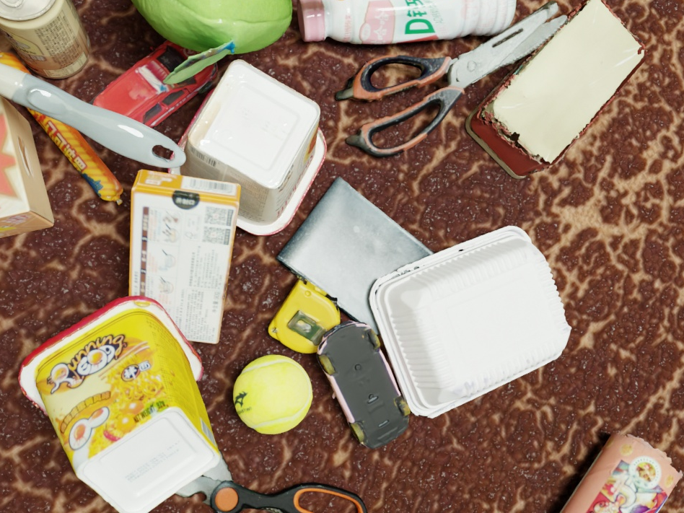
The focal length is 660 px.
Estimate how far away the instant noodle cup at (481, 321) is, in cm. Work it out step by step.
Endpoints: (387, 354), (556, 287)
Real size ≈ 16.3 cm
Size in pixels = √((556 − 387)² + (354 − 287)²) = 182 px
Depth = focal length × real size ÷ size in pixels = 660 × 16.3 ÷ 182 = 59.1 cm
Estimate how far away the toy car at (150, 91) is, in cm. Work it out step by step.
Endpoints: (92, 102), (215, 64)
Real size ≈ 11.1 cm
Size in pixels = √((215 − 92)² + (102 − 64)²) = 129 px
Depth = focal length × real size ÷ size in pixels = 660 × 11.1 ÷ 129 = 56.8 cm
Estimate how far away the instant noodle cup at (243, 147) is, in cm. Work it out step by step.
Endpoints: (310, 98), (237, 225)
Real size ≈ 12.0 cm
Size in pixels = √((310 − 237)² + (225 − 98)²) = 146 px
Depth = focal length × real size ÷ size in pixels = 660 × 12.0 ÷ 146 = 54.2 cm
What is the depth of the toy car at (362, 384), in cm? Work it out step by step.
Endpoints: (337, 325), (392, 440)
Real size ≈ 11.2 cm
Size in pixels = √((392 − 337)² + (440 − 325)²) = 127 px
Depth = focal length × real size ÷ size in pixels = 660 × 11.2 ÷ 127 = 58.2 cm
